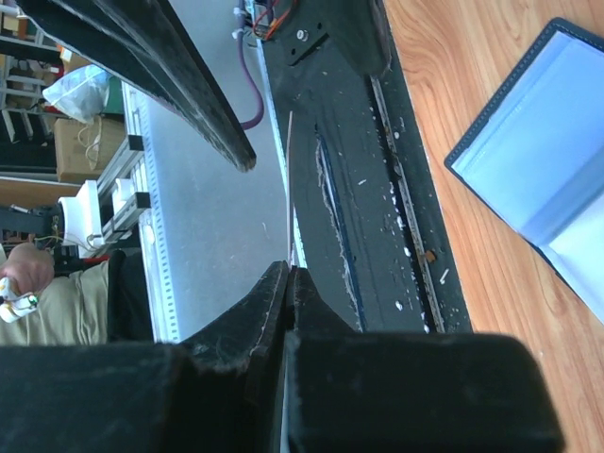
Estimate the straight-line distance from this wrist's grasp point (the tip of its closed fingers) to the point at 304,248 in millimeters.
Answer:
247

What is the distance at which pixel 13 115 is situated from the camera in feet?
14.470

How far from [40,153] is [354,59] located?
4981 mm

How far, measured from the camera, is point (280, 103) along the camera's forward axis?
416 mm

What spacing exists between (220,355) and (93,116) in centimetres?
347.8

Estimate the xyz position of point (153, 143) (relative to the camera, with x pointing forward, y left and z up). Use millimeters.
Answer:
(702, 257, 143)

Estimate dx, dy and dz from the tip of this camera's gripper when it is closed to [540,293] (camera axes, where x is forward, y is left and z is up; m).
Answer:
(0.086, -0.145, -0.023)

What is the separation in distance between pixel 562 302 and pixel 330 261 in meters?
0.187

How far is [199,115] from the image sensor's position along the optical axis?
10.9 cm

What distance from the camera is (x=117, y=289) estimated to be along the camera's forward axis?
39.06 inches

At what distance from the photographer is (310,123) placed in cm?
38.3

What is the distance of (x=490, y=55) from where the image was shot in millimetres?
253

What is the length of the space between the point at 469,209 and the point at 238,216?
0.295 metres

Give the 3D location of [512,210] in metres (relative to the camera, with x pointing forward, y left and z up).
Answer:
(0.233, -0.123, 0.009)

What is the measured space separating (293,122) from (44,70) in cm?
501.0

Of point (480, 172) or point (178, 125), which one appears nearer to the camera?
point (480, 172)

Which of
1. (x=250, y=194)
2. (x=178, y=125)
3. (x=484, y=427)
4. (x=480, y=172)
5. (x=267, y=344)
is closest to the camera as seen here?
(x=484, y=427)

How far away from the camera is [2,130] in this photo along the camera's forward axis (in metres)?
4.174

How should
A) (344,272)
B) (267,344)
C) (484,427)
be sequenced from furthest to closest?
(344,272), (267,344), (484,427)

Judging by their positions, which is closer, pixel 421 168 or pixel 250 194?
pixel 421 168

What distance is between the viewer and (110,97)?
2.950m

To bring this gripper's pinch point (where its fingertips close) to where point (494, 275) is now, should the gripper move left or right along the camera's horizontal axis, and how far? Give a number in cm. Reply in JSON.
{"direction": "right", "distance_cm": 12.8}

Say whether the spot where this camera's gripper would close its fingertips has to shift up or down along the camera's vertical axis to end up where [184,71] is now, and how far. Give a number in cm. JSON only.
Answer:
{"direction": "up", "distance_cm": 5.4}

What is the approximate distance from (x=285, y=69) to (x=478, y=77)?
0.208 m

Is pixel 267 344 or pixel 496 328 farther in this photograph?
pixel 496 328

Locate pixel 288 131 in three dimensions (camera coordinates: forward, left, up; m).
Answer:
(0.402, 0.013, 0.094)

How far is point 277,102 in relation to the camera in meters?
0.418
